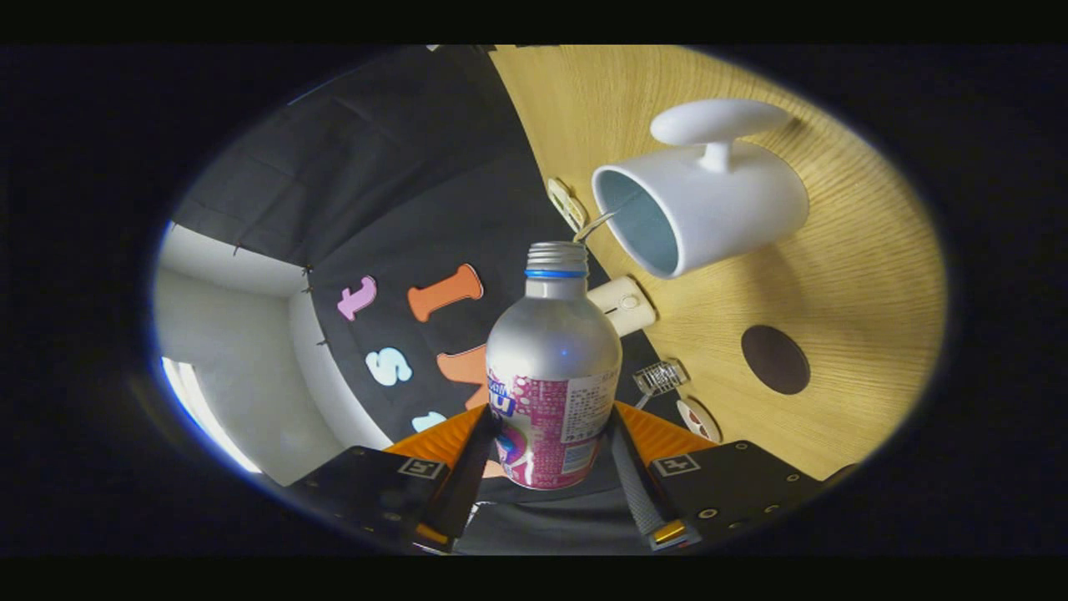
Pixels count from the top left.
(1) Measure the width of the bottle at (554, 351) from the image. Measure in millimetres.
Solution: 56
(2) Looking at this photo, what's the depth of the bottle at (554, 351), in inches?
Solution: 4.0
